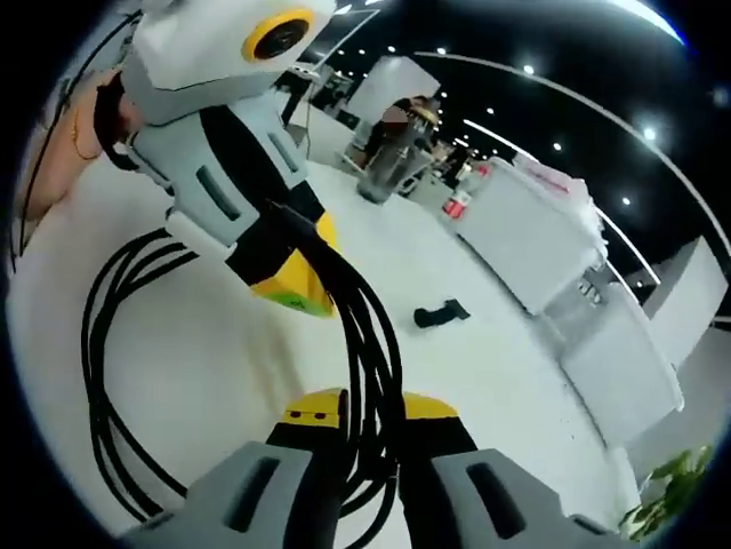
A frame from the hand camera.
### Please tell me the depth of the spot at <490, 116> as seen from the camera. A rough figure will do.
390 cm.

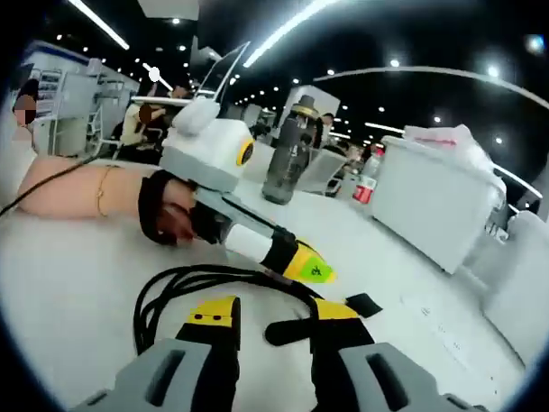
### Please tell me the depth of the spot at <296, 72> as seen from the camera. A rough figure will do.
409 cm.

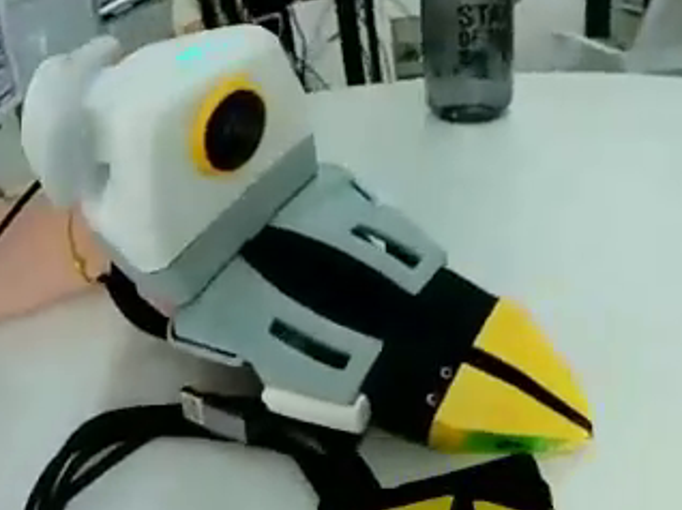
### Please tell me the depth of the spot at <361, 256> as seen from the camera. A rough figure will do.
15 cm.

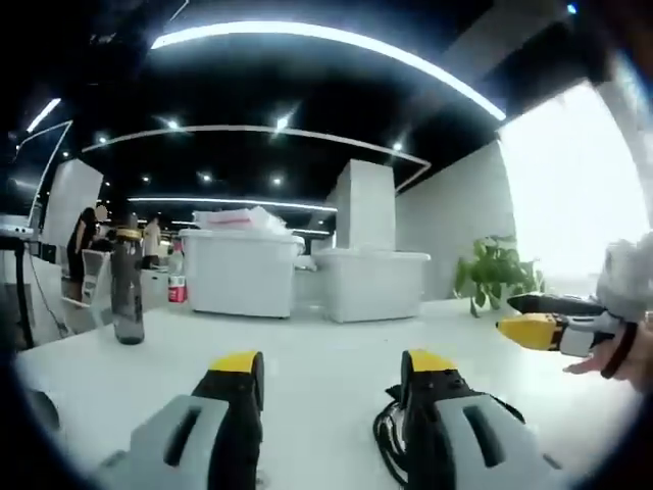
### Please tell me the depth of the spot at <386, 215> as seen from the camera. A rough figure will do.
317 cm.

